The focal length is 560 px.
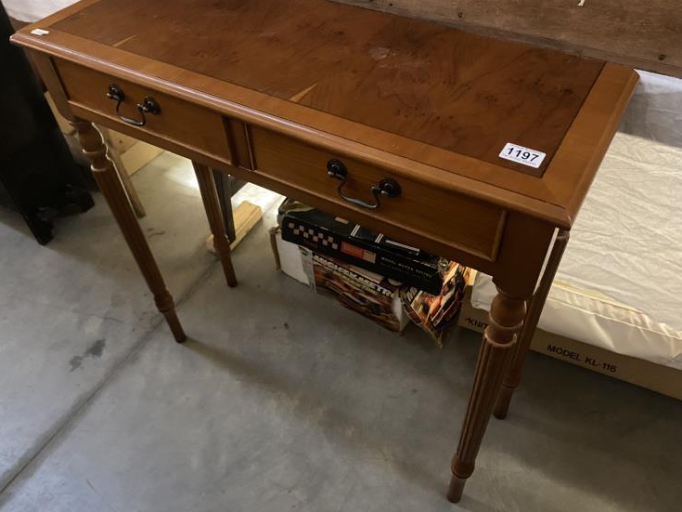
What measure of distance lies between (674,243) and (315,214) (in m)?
0.83

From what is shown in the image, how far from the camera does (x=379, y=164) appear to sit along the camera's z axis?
73 centimetres

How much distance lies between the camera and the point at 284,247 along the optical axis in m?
1.60

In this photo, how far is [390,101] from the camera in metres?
0.81

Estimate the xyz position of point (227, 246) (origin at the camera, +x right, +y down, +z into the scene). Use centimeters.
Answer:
(-31, -3, 154)

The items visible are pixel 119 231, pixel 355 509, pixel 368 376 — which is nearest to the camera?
pixel 355 509

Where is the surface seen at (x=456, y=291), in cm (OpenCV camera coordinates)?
(30, 9, 146)

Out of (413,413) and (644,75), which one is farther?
(413,413)

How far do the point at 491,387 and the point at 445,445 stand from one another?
46cm

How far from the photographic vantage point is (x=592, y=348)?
4.39 ft

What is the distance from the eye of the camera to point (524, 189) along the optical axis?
0.67m

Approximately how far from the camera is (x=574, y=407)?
1.37m

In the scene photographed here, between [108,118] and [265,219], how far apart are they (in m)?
0.86

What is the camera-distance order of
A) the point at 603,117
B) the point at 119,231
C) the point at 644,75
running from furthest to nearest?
the point at 119,231 → the point at 644,75 → the point at 603,117

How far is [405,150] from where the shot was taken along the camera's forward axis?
729 millimetres

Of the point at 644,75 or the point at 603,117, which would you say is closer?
the point at 603,117

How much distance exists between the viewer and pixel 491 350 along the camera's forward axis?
85 cm

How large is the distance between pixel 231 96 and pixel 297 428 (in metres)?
0.84

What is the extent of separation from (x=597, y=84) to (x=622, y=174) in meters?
0.64

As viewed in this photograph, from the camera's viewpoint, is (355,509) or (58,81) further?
(355,509)

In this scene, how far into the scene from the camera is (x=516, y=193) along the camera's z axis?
0.67 meters

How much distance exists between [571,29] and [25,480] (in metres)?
1.47

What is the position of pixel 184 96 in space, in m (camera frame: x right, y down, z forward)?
(-0.24, -0.24, 0.85)
